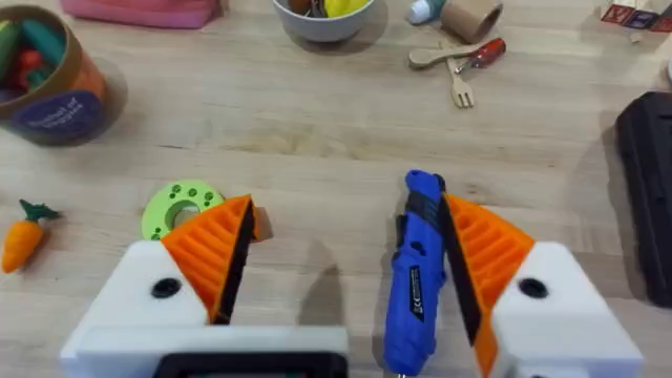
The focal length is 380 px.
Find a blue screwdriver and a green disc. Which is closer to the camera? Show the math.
Blue screwdriver: pixel (418, 273), depth ~ 36.3 cm
Green disc: pixel (185, 193), depth ~ 41.8 cm
Compare the depths: 36.3 < 41.8
Answer: blue screwdriver
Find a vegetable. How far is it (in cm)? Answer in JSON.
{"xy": [24, 234], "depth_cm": 39.7}
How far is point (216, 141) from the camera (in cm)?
46.8
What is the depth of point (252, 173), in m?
0.450
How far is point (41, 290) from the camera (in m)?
0.400
